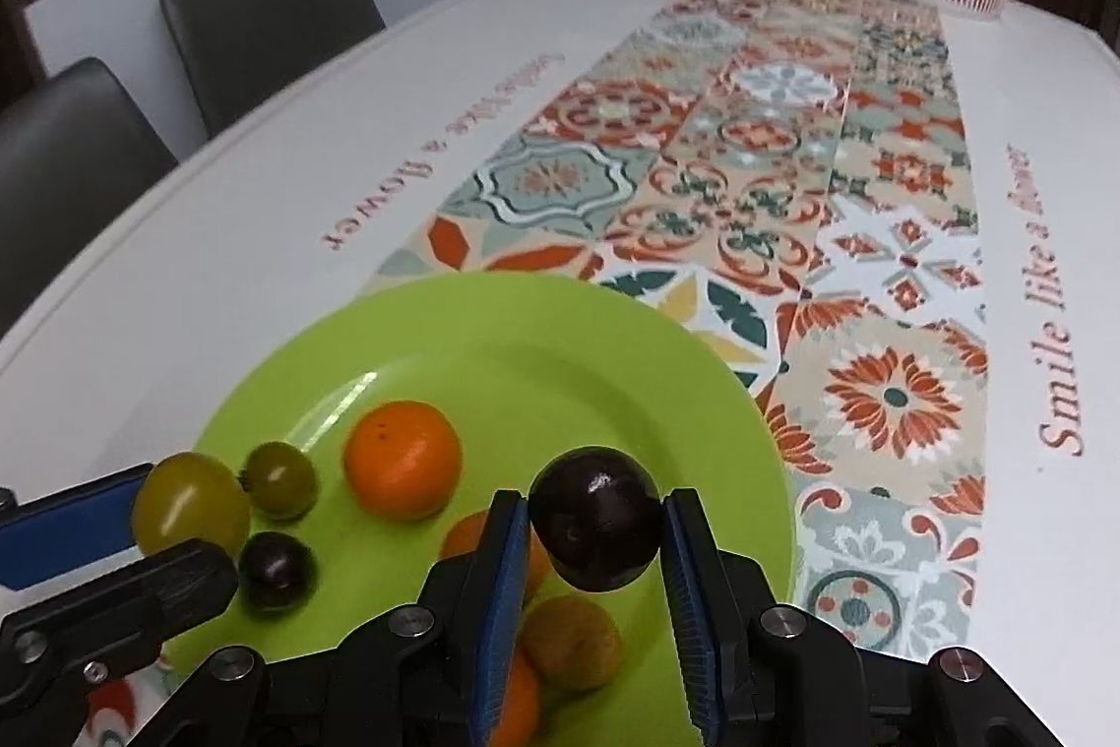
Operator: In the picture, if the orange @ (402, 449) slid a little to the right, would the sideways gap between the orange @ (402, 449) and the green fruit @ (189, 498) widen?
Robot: yes
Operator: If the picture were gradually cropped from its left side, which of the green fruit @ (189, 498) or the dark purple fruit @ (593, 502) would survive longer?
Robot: the dark purple fruit
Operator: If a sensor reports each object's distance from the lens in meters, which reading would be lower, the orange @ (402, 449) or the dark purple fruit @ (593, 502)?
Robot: the dark purple fruit
